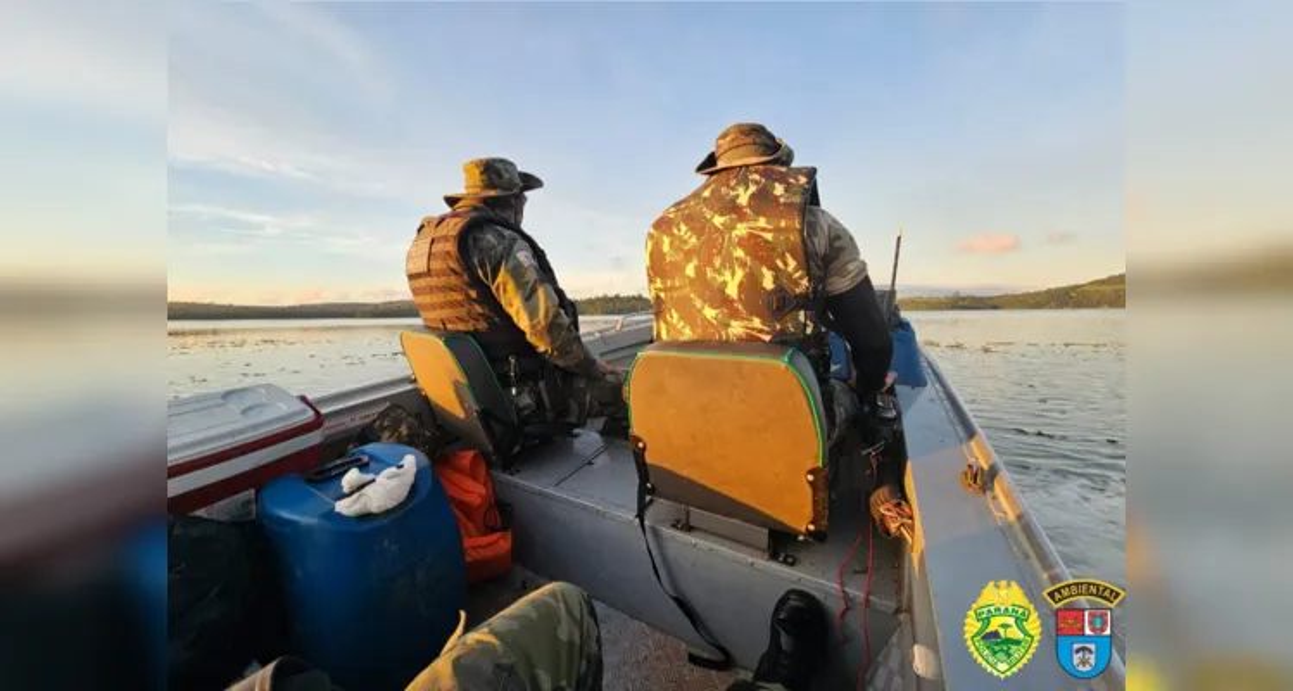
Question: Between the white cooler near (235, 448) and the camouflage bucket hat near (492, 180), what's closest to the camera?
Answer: the white cooler

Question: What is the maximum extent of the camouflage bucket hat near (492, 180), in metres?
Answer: 0.32 meters

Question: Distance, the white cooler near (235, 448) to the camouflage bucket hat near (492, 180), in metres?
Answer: 1.07 meters

